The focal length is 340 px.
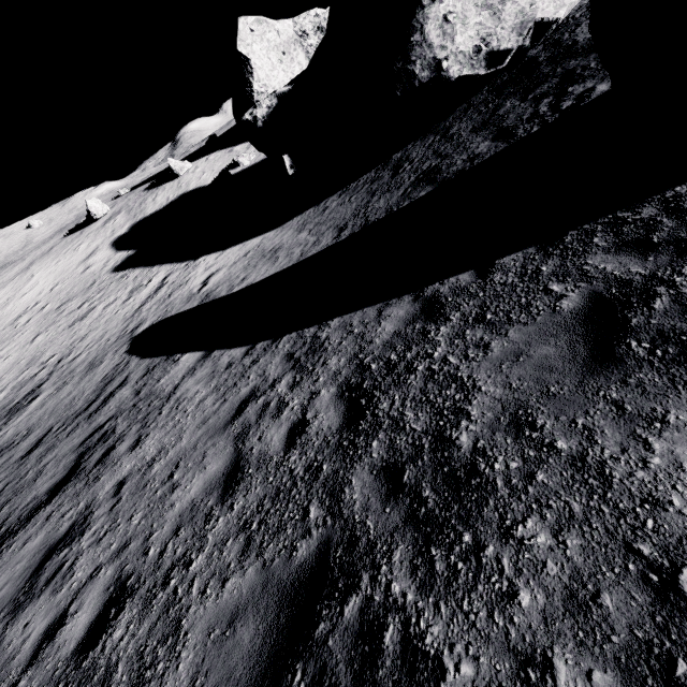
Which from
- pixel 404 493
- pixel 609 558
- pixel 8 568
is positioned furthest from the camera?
pixel 8 568

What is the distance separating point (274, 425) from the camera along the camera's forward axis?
5.68 metres

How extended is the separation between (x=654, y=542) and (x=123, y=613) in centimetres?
548

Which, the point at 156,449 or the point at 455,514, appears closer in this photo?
the point at 455,514

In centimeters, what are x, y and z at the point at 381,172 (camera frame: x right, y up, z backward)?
(163, 731, -1466)

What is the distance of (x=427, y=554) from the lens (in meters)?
2.88

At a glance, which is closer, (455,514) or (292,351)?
(455,514)

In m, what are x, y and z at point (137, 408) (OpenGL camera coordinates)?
(-5.62, -1.78, -9.39)

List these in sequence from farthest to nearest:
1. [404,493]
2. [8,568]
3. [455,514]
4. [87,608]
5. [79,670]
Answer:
[8,568] → [87,608] → [79,670] → [404,493] → [455,514]

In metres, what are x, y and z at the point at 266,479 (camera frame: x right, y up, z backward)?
(-1.07, -1.89, -4.77)

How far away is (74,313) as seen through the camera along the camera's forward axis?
69.7 feet

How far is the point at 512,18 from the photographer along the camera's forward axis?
39.4 feet

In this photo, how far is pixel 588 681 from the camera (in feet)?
6.24

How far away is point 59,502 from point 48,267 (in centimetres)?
3059

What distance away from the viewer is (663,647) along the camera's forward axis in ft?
6.05

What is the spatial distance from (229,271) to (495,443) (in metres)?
15.2

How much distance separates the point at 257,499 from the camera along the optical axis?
15.0 feet

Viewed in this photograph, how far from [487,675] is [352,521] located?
64.1 inches

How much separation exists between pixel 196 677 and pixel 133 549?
2.60 meters

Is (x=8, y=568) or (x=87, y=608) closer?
(x=87, y=608)

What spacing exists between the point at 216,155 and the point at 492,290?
35068 mm

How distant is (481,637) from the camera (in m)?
2.29

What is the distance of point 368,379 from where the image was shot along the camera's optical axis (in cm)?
527
